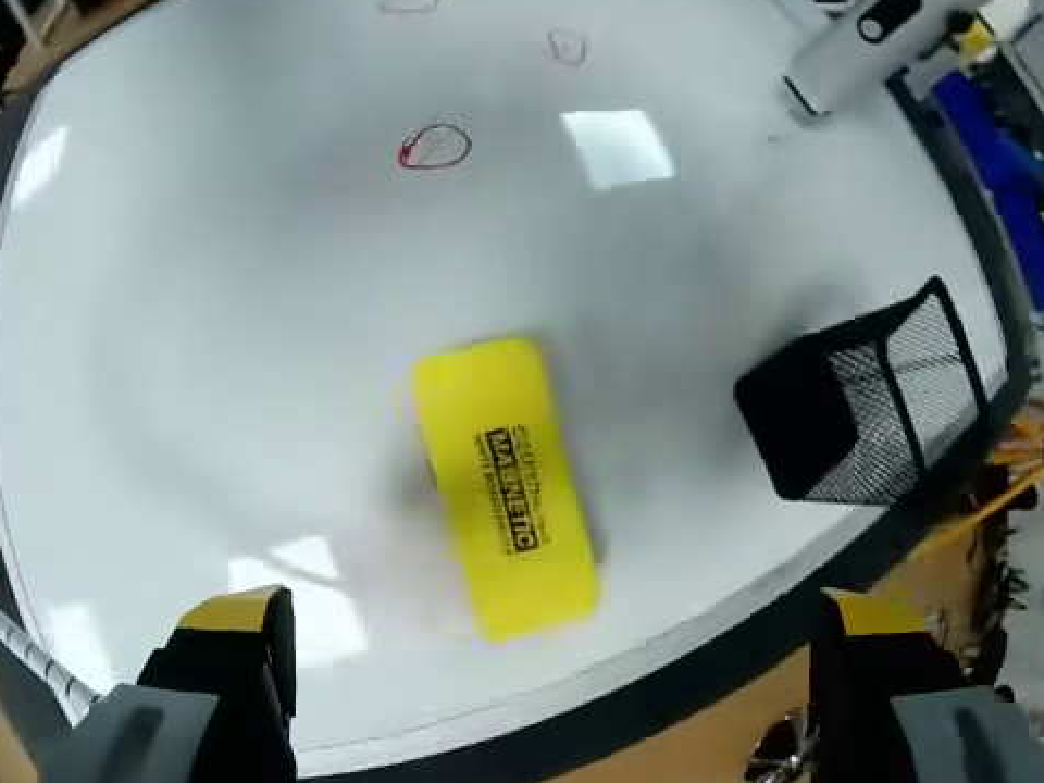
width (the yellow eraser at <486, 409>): 0.05 m
